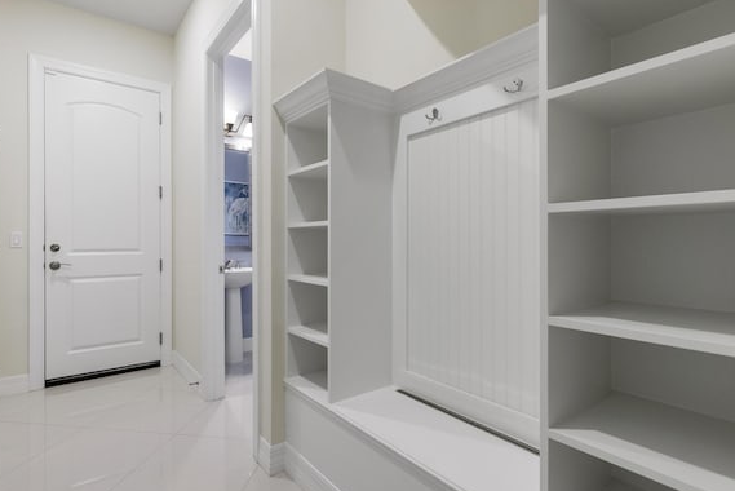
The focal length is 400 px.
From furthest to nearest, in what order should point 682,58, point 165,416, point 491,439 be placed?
point 165,416 → point 491,439 → point 682,58

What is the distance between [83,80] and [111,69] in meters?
0.25

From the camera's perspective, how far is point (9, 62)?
9.17 feet

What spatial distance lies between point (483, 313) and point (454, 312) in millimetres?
141

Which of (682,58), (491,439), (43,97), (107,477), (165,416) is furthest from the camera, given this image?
(43,97)

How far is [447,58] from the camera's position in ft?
5.19

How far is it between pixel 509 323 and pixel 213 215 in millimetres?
2195

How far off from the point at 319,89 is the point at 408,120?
1.33ft

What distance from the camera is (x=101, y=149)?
124 inches

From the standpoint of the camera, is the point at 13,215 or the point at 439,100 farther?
the point at 13,215

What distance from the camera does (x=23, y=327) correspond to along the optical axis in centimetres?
287

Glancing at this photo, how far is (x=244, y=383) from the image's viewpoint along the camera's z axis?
10.1ft

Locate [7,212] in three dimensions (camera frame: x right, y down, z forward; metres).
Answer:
(-2.64, -0.24, 2.79)

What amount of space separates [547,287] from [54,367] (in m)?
3.60

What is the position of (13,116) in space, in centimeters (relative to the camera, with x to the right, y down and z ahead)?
(-261, -95, 281)

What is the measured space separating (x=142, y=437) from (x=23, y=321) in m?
1.56

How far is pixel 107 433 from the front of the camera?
2.24m

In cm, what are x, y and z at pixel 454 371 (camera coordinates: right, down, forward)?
(34, 49, 156)

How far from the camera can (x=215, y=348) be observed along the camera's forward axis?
277 centimetres

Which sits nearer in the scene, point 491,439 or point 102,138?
point 491,439

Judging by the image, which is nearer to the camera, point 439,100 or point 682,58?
point 682,58

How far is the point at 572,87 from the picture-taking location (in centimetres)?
89

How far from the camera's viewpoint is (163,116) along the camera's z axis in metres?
3.45
